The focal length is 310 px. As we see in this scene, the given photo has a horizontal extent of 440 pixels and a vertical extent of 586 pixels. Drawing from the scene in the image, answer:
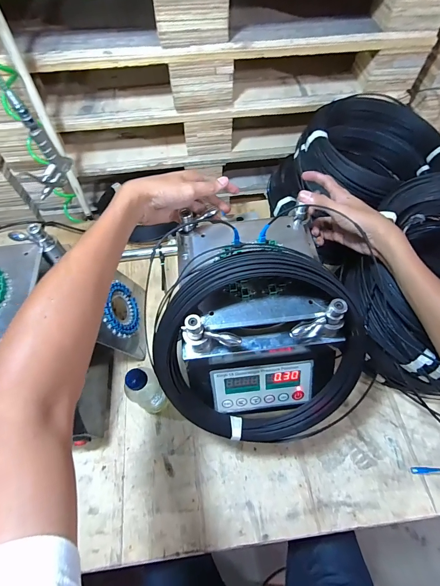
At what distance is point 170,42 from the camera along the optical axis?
609 millimetres

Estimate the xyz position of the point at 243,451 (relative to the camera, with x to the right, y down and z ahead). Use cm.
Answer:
(4.3, 29.0, 55.8)

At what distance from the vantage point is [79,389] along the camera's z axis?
270 mm

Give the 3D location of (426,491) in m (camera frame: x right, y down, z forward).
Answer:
(0.350, 0.336, 0.519)

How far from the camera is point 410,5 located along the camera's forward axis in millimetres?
599

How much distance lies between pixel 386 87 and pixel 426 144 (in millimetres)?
179

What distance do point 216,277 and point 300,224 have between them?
0.17m

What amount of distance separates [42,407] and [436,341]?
0.42 m

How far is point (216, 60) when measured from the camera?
0.64 metres

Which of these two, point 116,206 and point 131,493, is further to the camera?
point 131,493

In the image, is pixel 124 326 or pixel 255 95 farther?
pixel 255 95

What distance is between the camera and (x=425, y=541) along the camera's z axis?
1.09 m

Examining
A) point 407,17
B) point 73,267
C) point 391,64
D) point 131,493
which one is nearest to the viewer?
point 73,267

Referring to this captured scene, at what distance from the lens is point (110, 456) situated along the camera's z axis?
1.849 feet

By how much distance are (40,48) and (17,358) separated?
2.275 ft

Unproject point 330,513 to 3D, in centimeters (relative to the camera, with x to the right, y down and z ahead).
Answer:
(18.4, 36.8, 50.9)

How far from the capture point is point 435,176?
53.1 centimetres

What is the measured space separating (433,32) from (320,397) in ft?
2.58

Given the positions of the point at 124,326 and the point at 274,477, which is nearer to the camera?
the point at 274,477

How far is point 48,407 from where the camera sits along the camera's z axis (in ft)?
0.76

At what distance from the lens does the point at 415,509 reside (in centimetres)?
50.6

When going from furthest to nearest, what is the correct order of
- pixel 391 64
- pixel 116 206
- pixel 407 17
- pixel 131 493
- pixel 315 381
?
pixel 391 64 → pixel 407 17 → pixel 131 493 → pixel 315 381 → pixel 116 206

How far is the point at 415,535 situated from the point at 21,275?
1.49 meters
